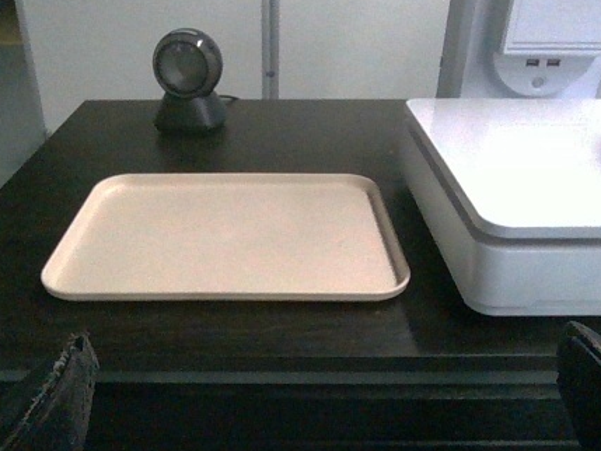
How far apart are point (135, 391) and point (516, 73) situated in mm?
545

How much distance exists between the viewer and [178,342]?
0.40 metres

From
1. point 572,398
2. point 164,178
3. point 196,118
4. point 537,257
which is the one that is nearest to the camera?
point 572,398

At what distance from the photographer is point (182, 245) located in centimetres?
50.7

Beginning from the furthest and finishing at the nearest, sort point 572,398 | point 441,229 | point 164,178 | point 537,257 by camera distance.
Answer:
point 164,178 → point 441,229 → point 537,257 → point 572,398

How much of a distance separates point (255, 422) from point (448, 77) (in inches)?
20.14

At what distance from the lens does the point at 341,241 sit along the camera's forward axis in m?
0.52

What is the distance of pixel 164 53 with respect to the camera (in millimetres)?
722

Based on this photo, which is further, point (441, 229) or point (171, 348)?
point (441, 229)

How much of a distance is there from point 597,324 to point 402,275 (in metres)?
0.14

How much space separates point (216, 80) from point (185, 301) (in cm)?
39.9

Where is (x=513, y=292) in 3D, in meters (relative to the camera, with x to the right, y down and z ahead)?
(0.147, 0.046, 0.395)

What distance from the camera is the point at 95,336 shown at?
39.9 cm

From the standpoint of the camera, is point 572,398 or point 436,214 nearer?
point 572,398

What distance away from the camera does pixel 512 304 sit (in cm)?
39.9

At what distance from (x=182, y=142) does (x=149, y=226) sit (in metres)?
0.22

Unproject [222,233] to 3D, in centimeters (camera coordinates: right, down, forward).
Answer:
(-7.4, 0.7, 52.9)

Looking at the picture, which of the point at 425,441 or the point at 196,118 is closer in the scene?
the point at 425,441

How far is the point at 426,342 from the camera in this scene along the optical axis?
40.3cm

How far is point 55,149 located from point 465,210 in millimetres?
524

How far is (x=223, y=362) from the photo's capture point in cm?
38.8

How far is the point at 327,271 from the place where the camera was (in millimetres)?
476

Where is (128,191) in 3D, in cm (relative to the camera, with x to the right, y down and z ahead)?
(-18.6, -3.8, 60.2)
